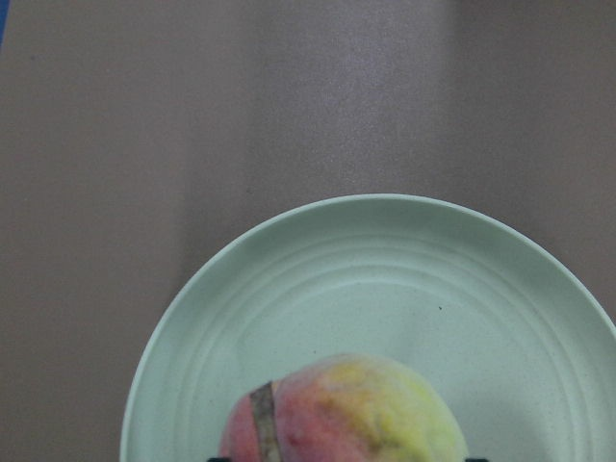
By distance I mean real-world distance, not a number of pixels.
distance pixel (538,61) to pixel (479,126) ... 2.0 inches
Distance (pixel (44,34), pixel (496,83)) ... 9.9 inches
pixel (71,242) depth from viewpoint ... 9.2 inches
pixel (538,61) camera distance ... 9.4 inches
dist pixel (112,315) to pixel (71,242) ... 1.8 inches
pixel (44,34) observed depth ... 9.8 inches
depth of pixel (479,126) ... 9.3 inches
